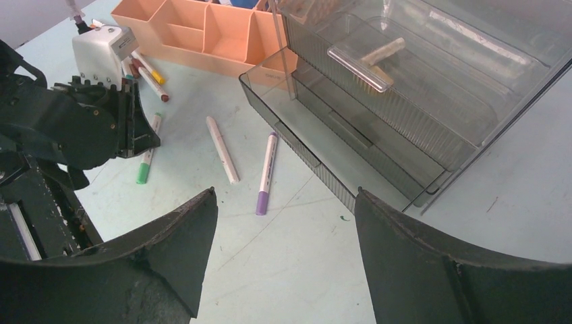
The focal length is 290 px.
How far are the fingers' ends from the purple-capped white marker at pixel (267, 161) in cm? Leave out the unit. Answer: 25.8
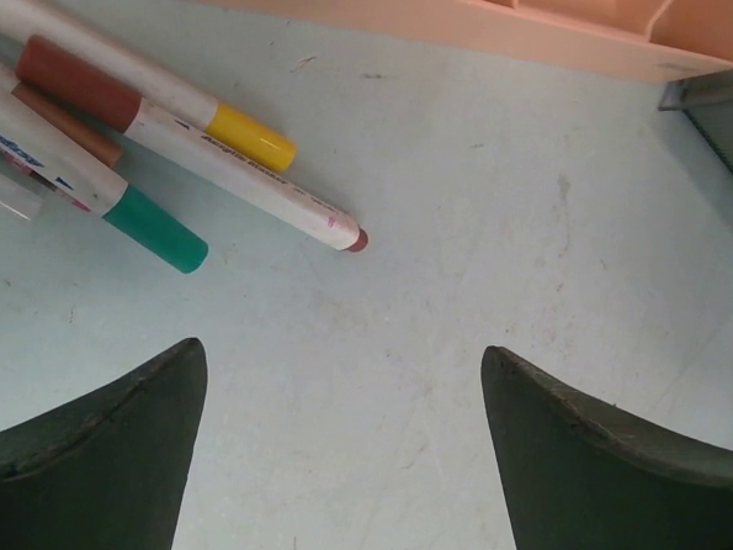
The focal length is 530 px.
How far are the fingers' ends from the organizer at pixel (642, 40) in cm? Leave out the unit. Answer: 19.1
